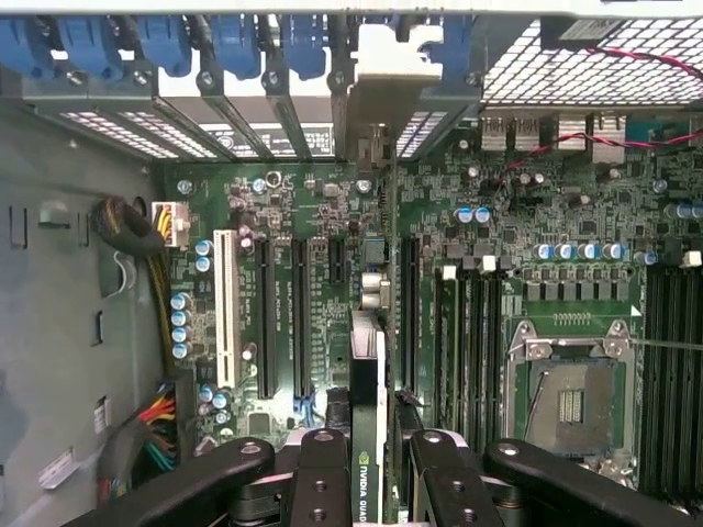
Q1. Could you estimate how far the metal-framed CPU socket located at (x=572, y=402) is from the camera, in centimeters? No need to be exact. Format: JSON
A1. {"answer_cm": 25}

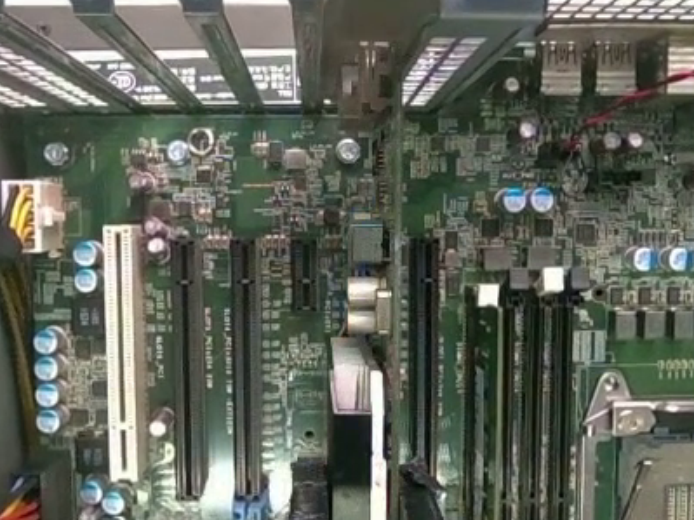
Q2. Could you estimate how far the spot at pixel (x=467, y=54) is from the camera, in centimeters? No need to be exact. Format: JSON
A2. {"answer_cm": 16}

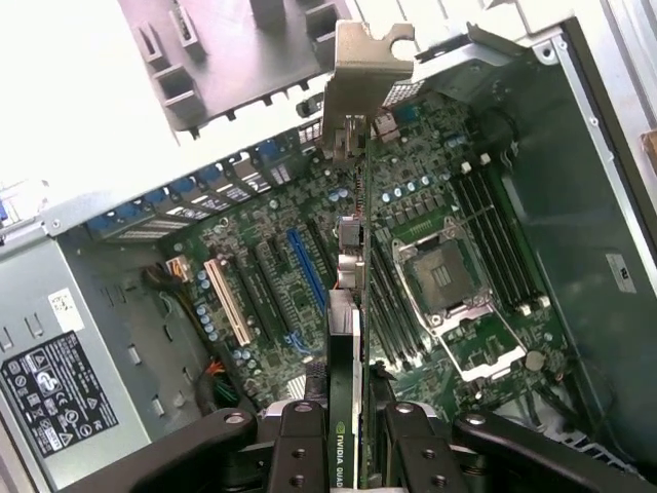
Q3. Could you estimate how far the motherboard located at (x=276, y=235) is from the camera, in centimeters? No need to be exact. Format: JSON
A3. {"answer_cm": 39}

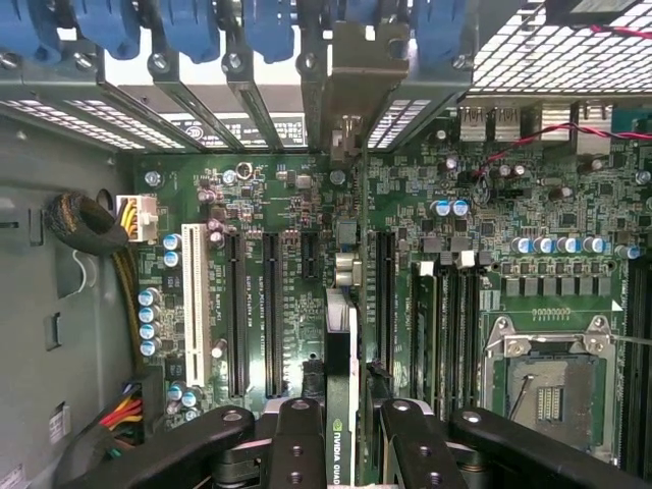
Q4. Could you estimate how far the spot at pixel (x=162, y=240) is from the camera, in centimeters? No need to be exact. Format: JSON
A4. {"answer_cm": 22}

